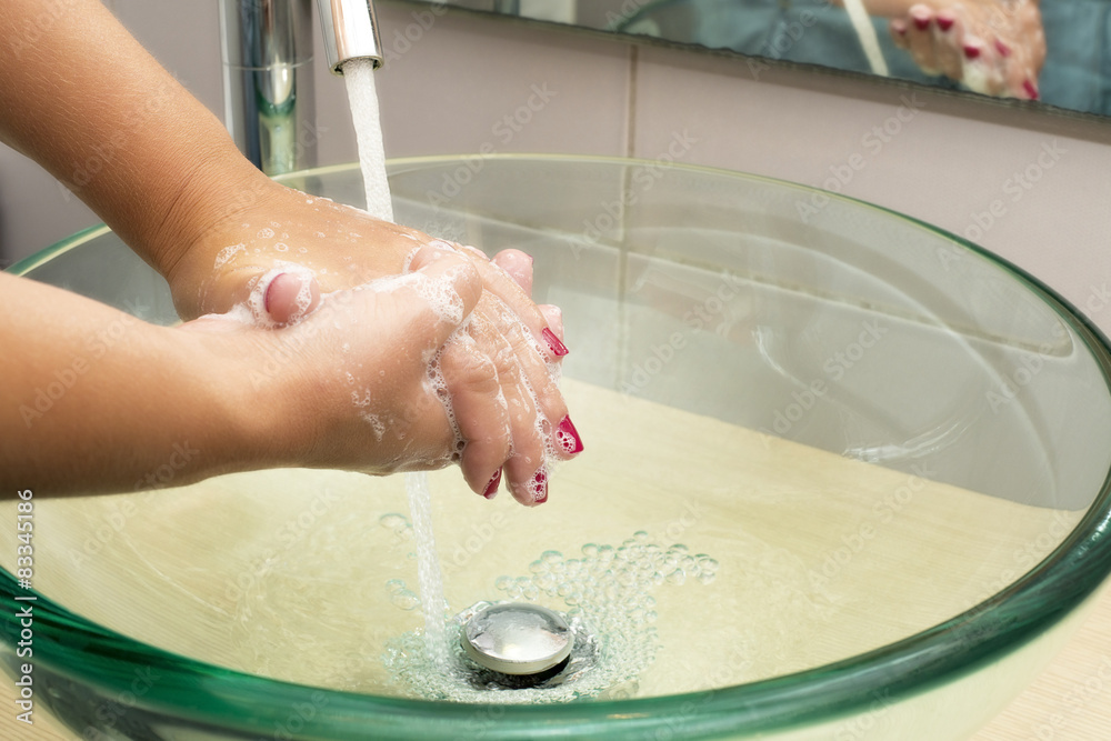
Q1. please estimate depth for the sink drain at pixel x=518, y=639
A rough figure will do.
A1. 930mm

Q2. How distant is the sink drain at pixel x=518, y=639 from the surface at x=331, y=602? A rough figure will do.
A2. 108mm

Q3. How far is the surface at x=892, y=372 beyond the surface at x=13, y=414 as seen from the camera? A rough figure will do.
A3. 387mm

